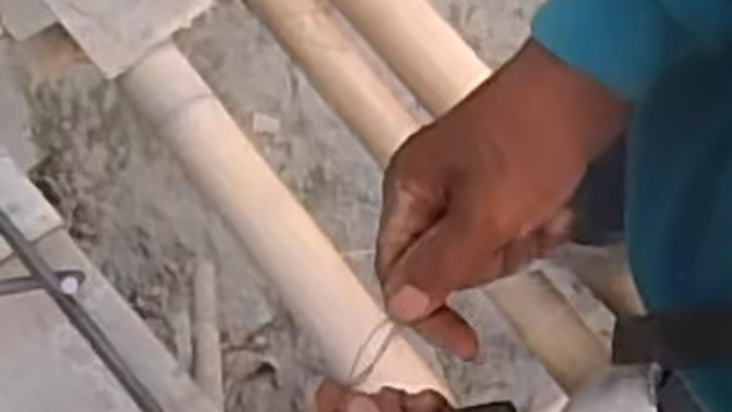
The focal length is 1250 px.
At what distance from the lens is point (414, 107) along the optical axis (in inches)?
57.63

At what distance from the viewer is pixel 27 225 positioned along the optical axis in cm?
65.8

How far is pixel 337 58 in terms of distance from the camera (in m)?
1.447

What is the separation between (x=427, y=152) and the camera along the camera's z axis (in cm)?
47.4

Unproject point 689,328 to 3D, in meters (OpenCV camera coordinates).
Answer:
(0.137, 0.051, 0.524)

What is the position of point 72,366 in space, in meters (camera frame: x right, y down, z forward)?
(-0.145, 0.078, 0.631)

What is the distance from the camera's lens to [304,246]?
1334mm

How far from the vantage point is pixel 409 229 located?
48.1 cm

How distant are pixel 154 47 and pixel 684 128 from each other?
0.933 meters

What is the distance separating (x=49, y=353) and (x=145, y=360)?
47 millimetres

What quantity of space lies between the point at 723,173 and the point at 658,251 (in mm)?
66

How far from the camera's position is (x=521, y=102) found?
45.0 cm

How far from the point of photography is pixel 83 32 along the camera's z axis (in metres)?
1.395

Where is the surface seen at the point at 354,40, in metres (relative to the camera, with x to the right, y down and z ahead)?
(-0.013, -0.193, 1.444)

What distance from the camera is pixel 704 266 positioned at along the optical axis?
1.694 ft
